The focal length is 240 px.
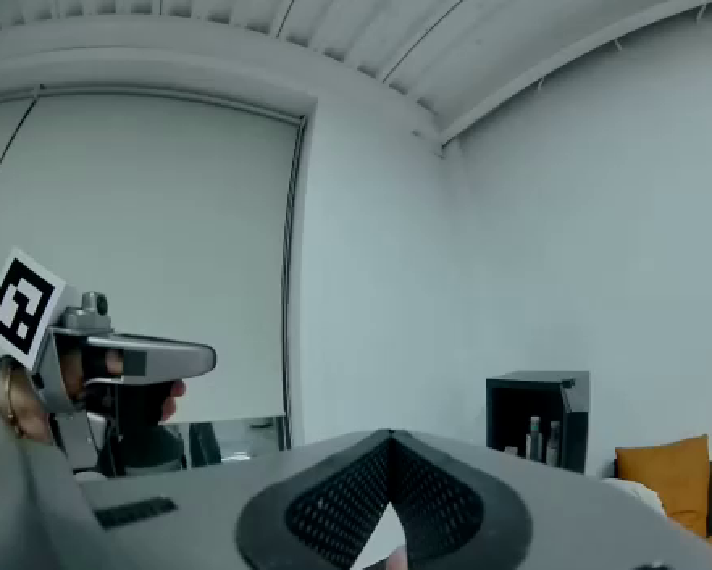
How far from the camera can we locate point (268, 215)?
1229 mm

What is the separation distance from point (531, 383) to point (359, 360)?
72.8 cm

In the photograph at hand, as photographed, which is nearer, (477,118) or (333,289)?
(333,289)

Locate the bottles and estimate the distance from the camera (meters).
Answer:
(536, 440), 0.713 meters

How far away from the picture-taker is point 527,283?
1.123 meters

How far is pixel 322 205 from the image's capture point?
113.9 cm

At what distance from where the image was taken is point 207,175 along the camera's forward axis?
112.2 cm

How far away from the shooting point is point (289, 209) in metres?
1.285

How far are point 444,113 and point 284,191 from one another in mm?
1305

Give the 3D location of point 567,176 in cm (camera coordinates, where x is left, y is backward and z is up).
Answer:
(-107.0, -95.2, 60.9)

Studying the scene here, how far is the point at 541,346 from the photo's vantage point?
3.275 feet

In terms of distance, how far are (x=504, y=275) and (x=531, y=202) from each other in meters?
0.450

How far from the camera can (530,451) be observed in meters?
0.709

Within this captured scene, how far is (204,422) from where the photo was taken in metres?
0.913

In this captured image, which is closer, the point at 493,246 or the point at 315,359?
the point at 315,359

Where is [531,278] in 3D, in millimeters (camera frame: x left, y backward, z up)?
(-932, -1101, 56)

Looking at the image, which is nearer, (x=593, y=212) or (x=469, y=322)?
(x=593, y=212)

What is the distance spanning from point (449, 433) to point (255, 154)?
1917mm
